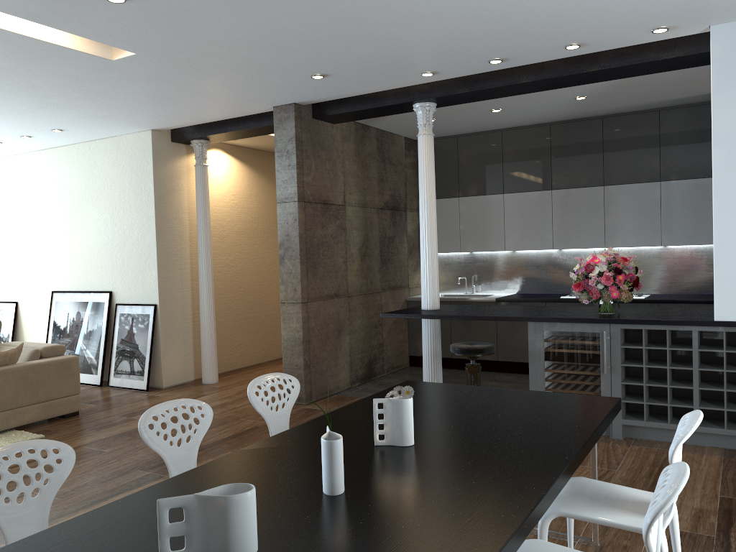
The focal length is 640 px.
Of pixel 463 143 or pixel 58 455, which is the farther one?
pixel 463 143

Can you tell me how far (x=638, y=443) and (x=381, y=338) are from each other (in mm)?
3489

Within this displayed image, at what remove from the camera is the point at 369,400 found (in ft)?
10.8

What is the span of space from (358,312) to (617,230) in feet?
10.2

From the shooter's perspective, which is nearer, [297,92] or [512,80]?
[512,80]

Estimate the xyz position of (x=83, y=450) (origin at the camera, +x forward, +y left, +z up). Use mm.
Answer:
(5081, 2266, -1389)

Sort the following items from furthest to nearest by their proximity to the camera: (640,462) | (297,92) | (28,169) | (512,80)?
(28,169), (297,92), (512,80), (640,462)

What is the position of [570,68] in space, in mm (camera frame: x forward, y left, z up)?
(5199, -1650, 1691)

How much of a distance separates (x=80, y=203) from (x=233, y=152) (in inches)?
80.0

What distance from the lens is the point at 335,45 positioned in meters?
4.59

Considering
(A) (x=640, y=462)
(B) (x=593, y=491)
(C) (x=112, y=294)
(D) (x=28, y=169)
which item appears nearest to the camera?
(B) (x=593, y=491)

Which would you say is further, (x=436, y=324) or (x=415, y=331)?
(x=415, y=331)

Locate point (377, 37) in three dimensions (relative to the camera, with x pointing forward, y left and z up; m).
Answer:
(4.45, -0.07, 1.66)

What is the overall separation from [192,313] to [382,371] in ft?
7.97

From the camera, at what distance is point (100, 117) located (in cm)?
662

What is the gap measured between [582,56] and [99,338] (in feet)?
20.3

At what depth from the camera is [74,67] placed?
4916 mm

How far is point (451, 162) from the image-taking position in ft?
27.3

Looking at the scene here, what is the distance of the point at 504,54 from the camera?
16.2 feet

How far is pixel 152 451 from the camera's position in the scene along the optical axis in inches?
197

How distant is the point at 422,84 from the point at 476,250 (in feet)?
9.44

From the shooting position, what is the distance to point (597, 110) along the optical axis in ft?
23.2

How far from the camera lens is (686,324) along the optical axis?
4.59 m
